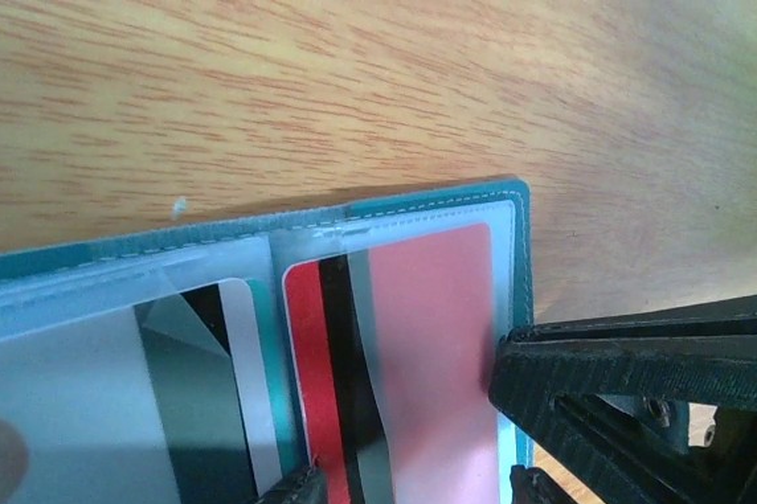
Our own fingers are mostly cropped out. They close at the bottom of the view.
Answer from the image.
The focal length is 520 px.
How far must I translate sideways so my jaws align with the card holder @ (399, 290) in millimetres?
4 millimeters to the left
As seen by the hand camera, should the hand move up or down to line up on the card holder @ (399, 290)?
A. up
B. down
A
How far from the camera would you say the card holder @ (399, 290) is?
A. 54 millimeters
B. 110 millimeters
B
